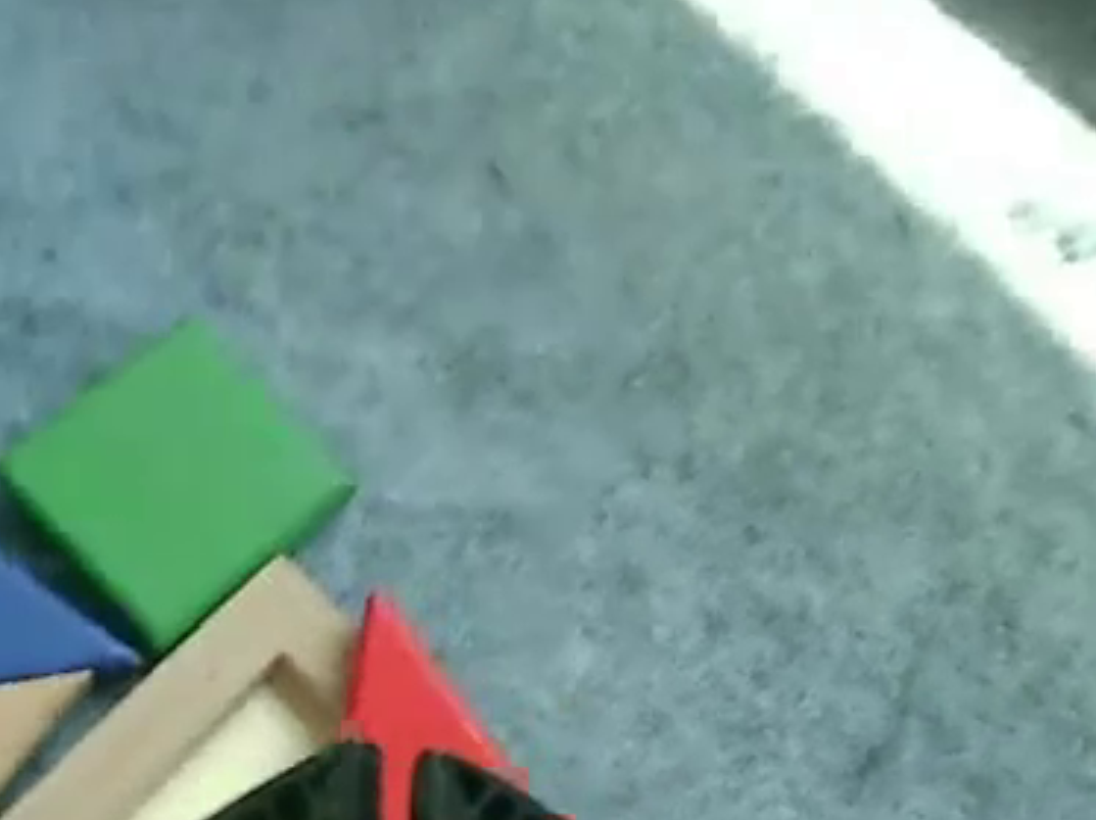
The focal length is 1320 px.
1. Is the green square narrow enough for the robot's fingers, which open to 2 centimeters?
No
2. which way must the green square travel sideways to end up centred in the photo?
Right
